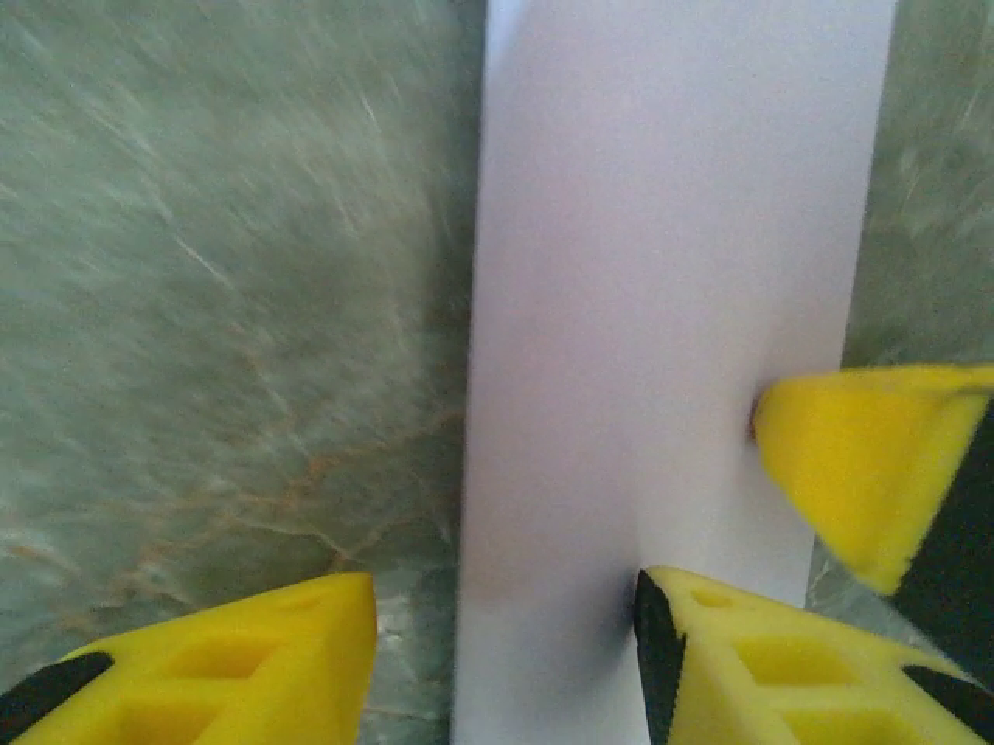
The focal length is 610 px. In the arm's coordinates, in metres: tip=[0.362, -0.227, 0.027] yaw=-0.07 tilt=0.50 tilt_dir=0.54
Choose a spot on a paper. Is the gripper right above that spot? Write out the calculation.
Paper: at (677, 148)
Where the gripper would land: (465, 561)
Error right in the picture ≈ 0.041 m
Error up in the picture ≈ 0.070 m
Picture right, in the arm's axes = (cos(yaw), sin(yaw)) = (cos(-0.07), sin(-0.07)) = (0.998, -0.070)
Picture up, in the arm's axes = (-sin(yaw), cos(yaw)) = (0.070, 0.998)
Move = error right × picture right + error up × picture up = 0.041 × (0.998, -0.070) + 0.070 × (0.070, 0.998) = (0.046, 0.067) m
New position = tip + move = (0.362, -0.227) + (0.046, 0.067) = (0.408, -0.160) m
Distance to move = √(0.046² + 0.067²) = 0.081 m
Lined up (within 0.02 m)? 0.081 ≥ 0.02, so no
